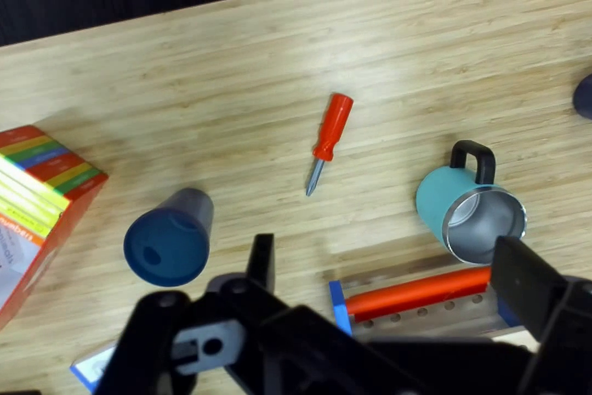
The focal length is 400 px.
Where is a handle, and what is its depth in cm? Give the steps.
Pixel: (341, 102)
Edges: (321, 159), (344, 95)
Apparent size = sqrt((344 - 321)^2 + (159 - 95)^2) = 68 px
True size: about 8.2 cm
Depth = focal length * true size / apparent size = 400 * 8.2 / 68 = 48.2 cm
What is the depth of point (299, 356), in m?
0.09
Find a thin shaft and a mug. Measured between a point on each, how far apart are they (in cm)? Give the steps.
Thin shaft: pixel (319, 162), depth: about 51.1 cm
Mug: pixel (471, 212), depth: about 49.1 cm
Offset across the image: about 19.4 cm
Depth offset = 51.1 - 49.1 = 2.0 cm
Distance = sqrt(offset across the image^2 + depth offset^2) = sqrt(19.4^2 + 2.0^2) = 19.5 cm
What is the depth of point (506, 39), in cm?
49.3
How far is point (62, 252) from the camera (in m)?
0.55
